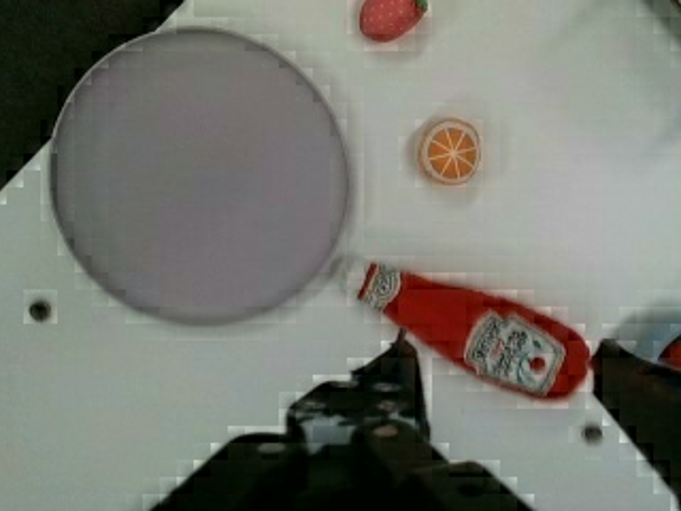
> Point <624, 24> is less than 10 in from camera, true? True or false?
false
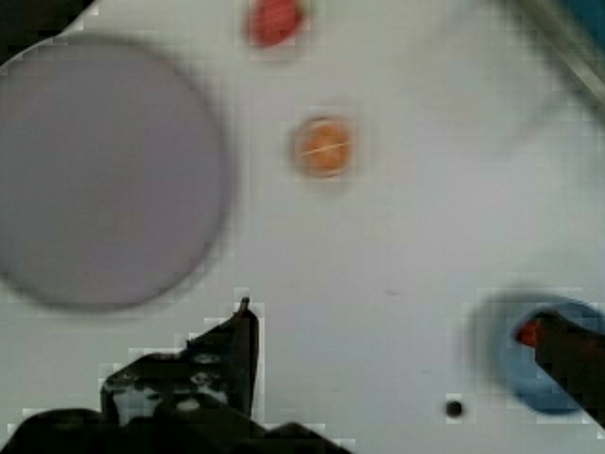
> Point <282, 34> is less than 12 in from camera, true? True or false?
false
